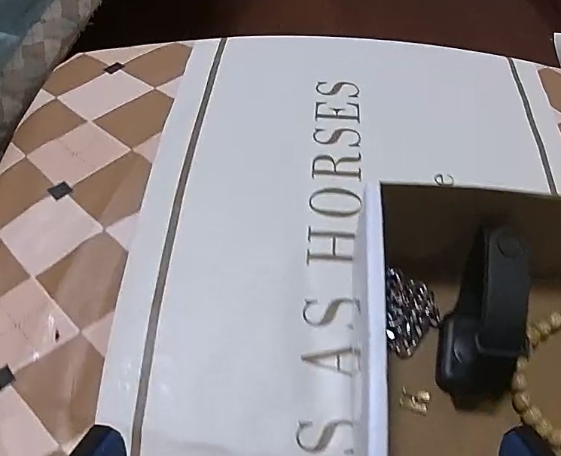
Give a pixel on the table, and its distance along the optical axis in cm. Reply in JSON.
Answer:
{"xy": [35, 265], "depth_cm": 24.3}

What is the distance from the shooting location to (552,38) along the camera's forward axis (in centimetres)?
112.2

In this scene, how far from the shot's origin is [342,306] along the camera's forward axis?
221 mm

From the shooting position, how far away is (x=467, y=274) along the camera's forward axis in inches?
7.80

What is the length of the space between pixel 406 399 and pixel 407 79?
222 mm

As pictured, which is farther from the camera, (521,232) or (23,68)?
(23,68)

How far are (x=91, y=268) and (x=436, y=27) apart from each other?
3.823ft

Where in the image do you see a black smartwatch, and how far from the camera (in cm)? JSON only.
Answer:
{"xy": [483, 326], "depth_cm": 16.2}

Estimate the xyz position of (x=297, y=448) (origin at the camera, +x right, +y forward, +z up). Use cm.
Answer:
(0.7, 18.5, -9.6)

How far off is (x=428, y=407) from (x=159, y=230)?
0.547 ft

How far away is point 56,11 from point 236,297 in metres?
0.414

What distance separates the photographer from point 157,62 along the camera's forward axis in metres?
0.334

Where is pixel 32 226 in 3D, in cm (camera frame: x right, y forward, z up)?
(-15.4, 25.8, 0.6)

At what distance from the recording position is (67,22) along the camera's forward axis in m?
0.447

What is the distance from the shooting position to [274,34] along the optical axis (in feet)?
3.613

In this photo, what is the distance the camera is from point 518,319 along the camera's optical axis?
16.1 cm

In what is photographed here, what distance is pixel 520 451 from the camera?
88 millimetres

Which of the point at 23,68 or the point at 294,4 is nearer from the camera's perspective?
the point at 23,68

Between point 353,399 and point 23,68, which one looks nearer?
point 353,399

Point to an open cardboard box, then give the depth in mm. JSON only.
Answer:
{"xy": [373, 356], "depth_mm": 136}
